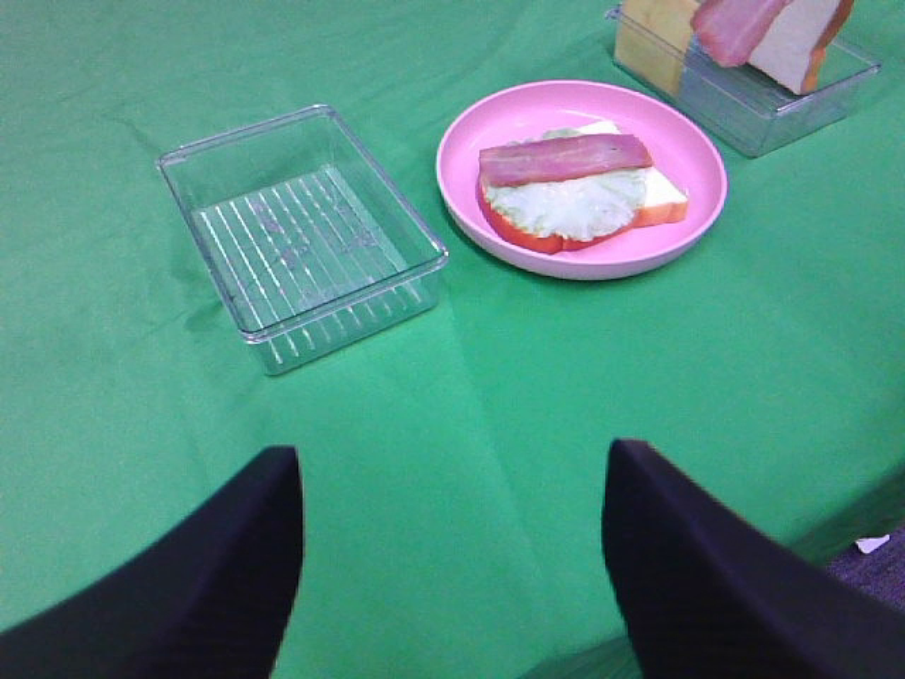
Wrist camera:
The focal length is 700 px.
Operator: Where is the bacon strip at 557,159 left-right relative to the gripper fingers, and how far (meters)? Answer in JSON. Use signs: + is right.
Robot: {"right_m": 0.086}
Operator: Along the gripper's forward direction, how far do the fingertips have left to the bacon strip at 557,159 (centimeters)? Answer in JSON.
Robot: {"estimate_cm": 41.8}
